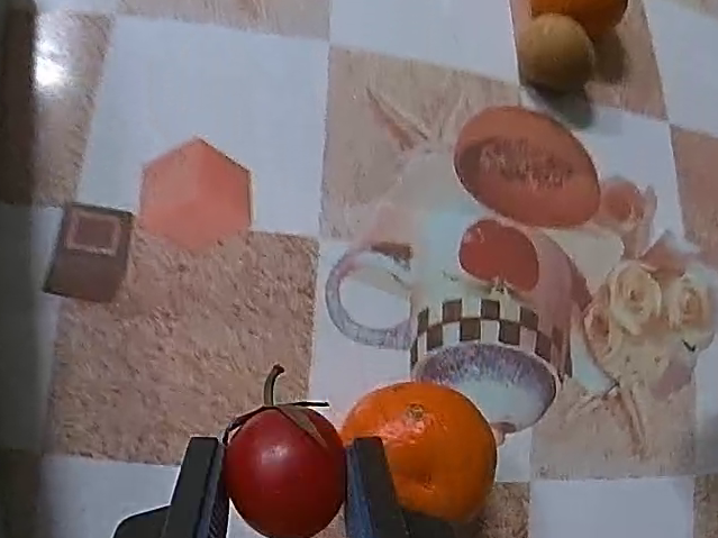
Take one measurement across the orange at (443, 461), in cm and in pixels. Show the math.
True size ≈ 3.7 cm
Endpoints: (376, 388), (484, 505)
Apparent size = sqrt((484 - 376)^2 + (505 - 388)^2) = 159 px
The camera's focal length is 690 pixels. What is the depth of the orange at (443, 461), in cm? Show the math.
Depth = focal length * true size / apparent size = 690 * 3.7 / 159 = 16.1 cm
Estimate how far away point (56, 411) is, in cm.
16.3
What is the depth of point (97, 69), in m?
0.19
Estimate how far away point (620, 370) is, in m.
0.20
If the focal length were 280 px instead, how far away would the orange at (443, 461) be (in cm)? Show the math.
Depth = focal length * true size / apparent size = 280 * 3.7 / 159 = 6.5 cm
